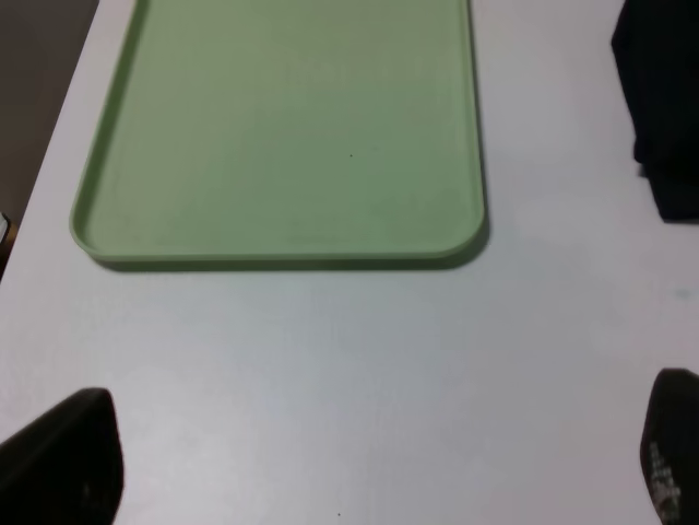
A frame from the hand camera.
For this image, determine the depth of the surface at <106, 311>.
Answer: The camera is 41.1 centimetres from the surface at <106, 311>.
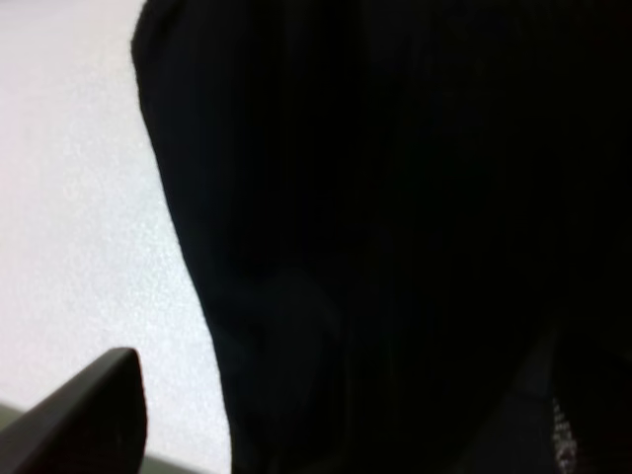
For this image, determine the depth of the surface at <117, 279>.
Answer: The camera is 18.2 centimetres from the surface at <117, 279>.
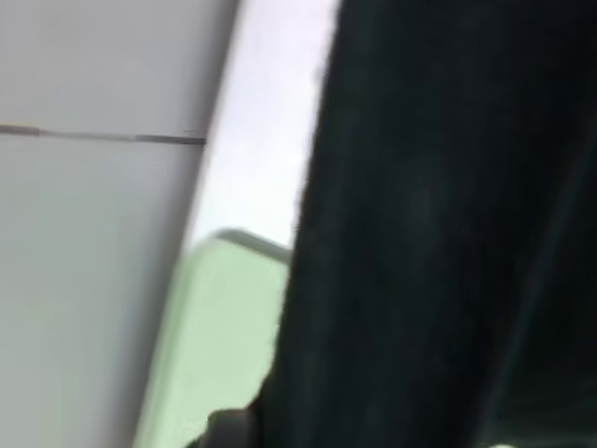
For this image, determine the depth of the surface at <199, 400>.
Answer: The camera is 64.7 centimetres from the surface at <199, 400>.
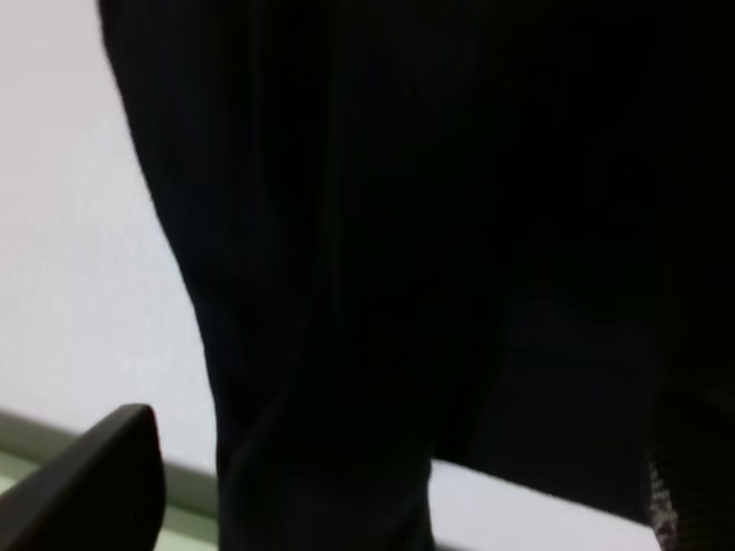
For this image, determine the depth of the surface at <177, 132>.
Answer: The camera is 15.8 centimetres from the surface at <177, 132>.
